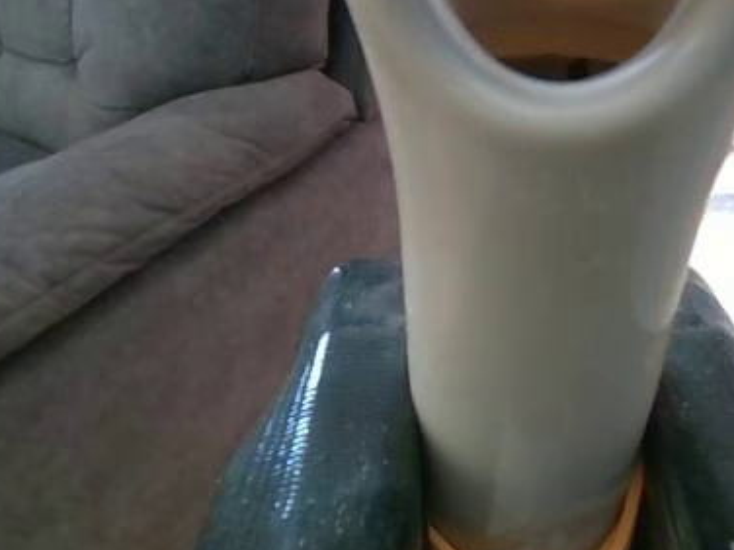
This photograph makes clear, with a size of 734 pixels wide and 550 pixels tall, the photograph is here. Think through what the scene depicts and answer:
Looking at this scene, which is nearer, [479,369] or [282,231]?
[479,369]

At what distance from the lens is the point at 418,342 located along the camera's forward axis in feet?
0.20

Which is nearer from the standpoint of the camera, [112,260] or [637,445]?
[637,445]

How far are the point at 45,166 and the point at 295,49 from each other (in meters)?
0.28

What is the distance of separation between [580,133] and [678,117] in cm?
1.0

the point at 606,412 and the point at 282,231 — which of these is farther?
the point at 282,231

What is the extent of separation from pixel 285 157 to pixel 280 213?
0.06m

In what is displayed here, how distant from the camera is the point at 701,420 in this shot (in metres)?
0.06

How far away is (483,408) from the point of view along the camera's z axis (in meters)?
0.06

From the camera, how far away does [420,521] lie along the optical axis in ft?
0.20

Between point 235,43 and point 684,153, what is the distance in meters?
0.82

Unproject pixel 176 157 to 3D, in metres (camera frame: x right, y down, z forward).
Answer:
(-0.182, -0.115, 0.787)

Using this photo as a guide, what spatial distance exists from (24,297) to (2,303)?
0.02 metres

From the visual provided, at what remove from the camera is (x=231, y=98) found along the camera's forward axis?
0.84 meters

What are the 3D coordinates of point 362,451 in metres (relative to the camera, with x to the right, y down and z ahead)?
(0.000, 0.013, 0.059)

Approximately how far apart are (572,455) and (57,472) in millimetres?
749

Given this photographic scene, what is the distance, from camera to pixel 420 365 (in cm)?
6.2

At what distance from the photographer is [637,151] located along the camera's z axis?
7.2cm

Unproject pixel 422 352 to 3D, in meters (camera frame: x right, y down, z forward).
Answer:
(0.004, 0.006, 0.062)

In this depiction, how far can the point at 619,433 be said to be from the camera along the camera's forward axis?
61mm

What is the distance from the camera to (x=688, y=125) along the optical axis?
0.07m
